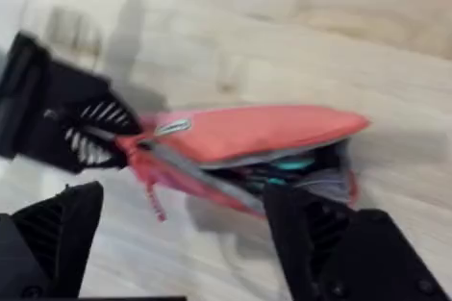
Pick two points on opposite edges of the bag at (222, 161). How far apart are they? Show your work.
Real size ~ 20.3 cm
Edges: (131, 167), (346, 155)
Size in pixels = sqrt((346 - 131)**2 + (167 - 155)**2) = 215 px
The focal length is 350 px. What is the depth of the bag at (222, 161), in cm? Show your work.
Depth = focal length * real size / size in pixels = 350 * 20.3 / 215 = 33.0 cm
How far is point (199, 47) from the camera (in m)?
0.403
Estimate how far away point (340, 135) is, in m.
0.296
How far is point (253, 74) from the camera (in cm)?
38.8
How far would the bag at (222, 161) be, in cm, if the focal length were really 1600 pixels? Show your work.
Depth = focal length * real size / size in pixels = 1600 * 20.3 / 215 = 151.1 cm
